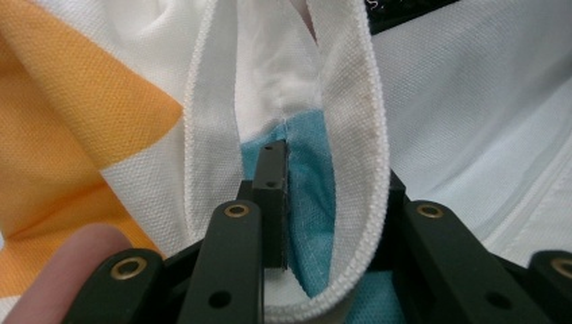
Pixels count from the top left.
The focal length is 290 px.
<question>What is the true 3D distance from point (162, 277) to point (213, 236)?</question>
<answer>1.3 cm</answer>
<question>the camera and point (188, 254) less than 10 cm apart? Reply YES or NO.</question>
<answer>YES</answer>
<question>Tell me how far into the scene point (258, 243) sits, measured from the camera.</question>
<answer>6.4 cm</answer>
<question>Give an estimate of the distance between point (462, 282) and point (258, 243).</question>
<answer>4.0 cm</answer>
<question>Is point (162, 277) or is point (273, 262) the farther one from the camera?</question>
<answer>Point (273, 262)</answer>
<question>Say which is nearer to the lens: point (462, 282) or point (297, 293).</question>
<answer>Point (462, 282)</answer>
